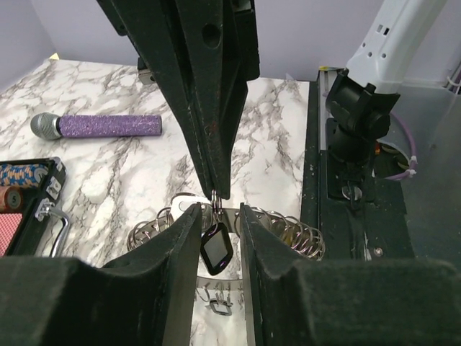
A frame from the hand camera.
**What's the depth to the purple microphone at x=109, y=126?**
Roughly 51.9 cm.

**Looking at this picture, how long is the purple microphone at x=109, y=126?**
Roughly 23.7 cm.

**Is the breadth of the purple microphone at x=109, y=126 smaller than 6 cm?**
Yes.

